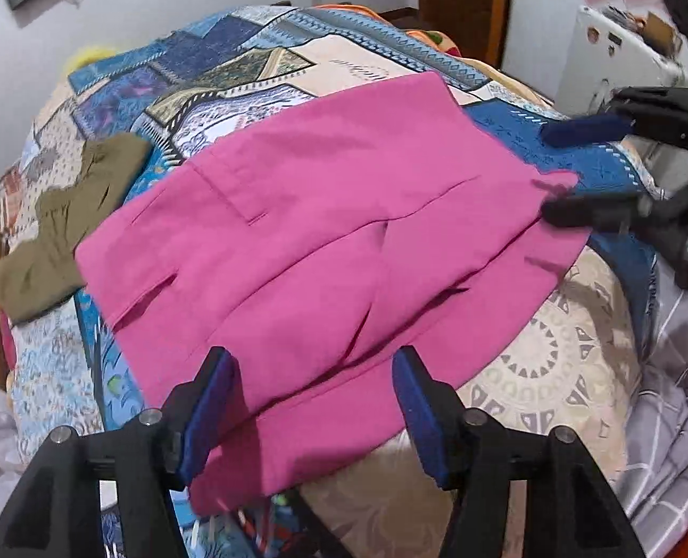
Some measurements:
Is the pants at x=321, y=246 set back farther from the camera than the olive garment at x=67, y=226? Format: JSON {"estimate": false}
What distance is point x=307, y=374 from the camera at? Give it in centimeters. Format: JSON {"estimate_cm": 12}
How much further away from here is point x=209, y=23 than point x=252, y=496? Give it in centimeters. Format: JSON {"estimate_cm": 43}
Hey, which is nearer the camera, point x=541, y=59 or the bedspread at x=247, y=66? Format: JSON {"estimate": "bedspread at x=247, y=66"}
